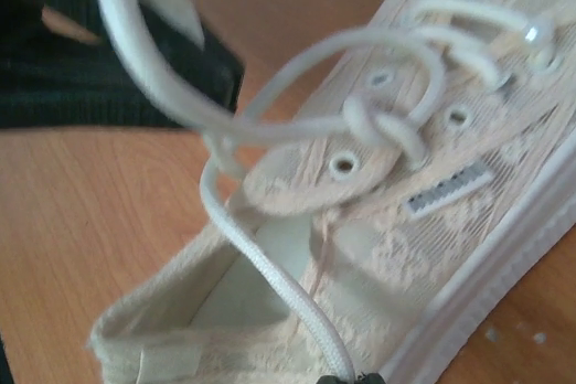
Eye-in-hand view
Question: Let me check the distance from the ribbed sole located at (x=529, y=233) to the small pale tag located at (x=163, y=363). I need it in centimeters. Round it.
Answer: 11

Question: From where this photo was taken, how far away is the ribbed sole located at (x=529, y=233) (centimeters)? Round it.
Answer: 13

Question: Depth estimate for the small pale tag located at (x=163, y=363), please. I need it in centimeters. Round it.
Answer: 12

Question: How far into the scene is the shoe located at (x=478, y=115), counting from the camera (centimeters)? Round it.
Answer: 12

